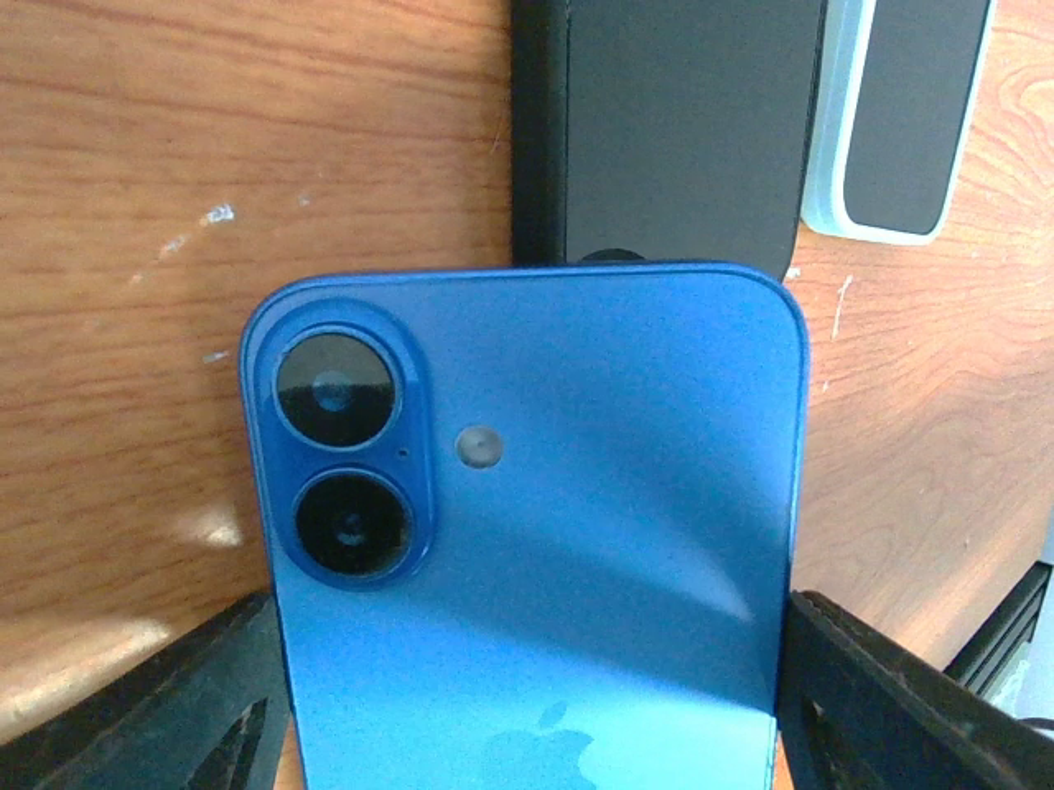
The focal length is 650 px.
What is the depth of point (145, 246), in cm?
7.5
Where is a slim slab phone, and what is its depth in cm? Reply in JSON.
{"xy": [664, 114], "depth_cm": 10.9}
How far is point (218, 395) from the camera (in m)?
0.085
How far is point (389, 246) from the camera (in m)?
0.095
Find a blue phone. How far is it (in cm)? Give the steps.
Position in the image: (529, 473)
Edge pixels: (264, 527), (794, 527)
Apparent size = 794 - 264 = 530 px
True size ≈ 6.9 cm
Distance from the camera = focal length * true size / apparent size = 650 * 6.9 / 530 = 8.5 cm
